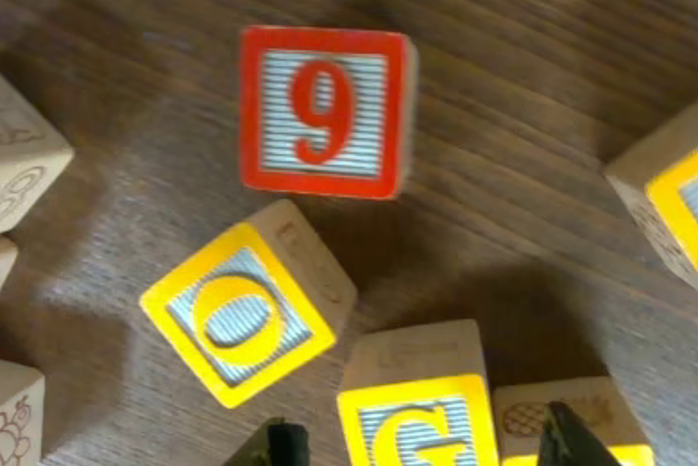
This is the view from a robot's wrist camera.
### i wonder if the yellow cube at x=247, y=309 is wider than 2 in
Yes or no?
No.

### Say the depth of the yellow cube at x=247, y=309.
Approx. 4.6 in.

